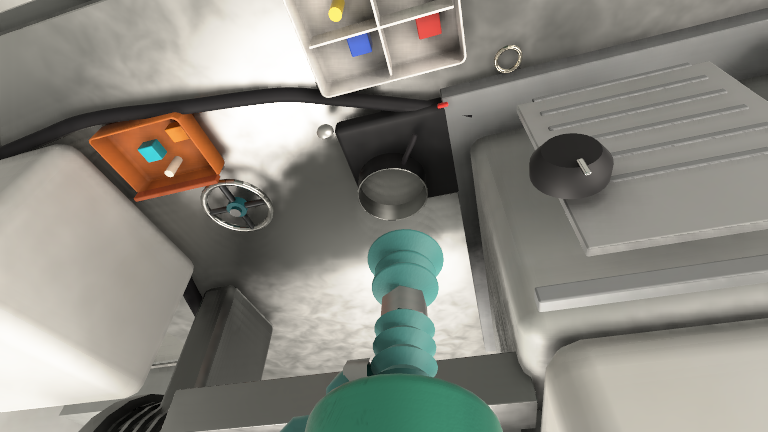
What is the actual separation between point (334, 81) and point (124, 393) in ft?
2.04

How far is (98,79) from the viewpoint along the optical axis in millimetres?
552

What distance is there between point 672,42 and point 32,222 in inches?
35.49

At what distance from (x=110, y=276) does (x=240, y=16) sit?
47.4 cm

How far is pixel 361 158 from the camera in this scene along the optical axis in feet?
2.02

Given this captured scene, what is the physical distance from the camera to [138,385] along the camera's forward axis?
65.1 centimetres

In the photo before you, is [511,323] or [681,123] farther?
[511,323]

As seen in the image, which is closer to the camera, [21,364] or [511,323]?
[511,323]

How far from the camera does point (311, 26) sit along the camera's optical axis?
49.8 centimetres

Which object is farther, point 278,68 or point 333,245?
point 333,245

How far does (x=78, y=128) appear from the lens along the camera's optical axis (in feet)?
1.93

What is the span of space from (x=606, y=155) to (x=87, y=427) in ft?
3.02

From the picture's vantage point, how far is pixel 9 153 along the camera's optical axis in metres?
0.62

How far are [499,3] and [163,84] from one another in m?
0.49

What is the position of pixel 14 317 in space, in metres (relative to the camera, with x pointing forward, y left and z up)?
(0.492, 0.483, -0.133)

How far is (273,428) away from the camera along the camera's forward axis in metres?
0.50

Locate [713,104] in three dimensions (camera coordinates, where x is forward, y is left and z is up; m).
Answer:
(0.391, -0.342, 0.116)

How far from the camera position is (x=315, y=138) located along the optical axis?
0.62 m

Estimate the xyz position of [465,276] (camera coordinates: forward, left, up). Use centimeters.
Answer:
(89.9, -19.4, -14.4)

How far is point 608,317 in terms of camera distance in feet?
1.16

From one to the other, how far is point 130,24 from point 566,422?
0.67 m

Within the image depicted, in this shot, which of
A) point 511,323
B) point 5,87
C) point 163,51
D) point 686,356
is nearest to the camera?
point 686,356

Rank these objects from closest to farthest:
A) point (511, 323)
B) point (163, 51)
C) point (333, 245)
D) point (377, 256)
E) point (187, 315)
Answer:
1. point (377, 256)
2. point (511, 323)
3. point (163, 51)
4. point (333, 245)
5. point (187, 315)
